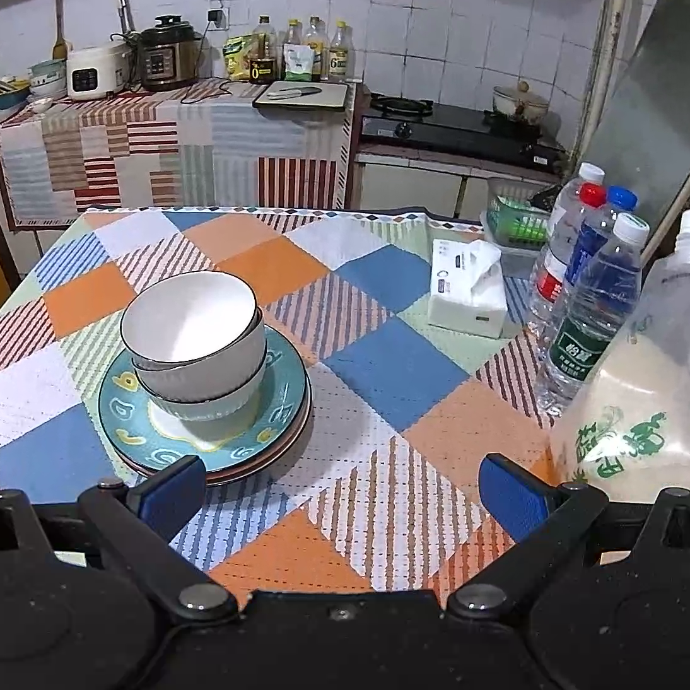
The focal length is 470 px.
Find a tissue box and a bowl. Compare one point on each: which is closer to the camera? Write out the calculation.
Tissue box: pixel (468, 289), depth ≈ 53.8 cm
Bowl: pixel (202, 380), depth ≈ 34.3 cm
Compare the depths: 34.3 < 53.8
Closer to the camera: bowl
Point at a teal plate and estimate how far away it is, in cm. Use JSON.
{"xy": [149, 436], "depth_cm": 39.7}
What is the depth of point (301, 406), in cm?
40.7
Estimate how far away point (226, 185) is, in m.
1.44
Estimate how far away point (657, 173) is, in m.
0.77
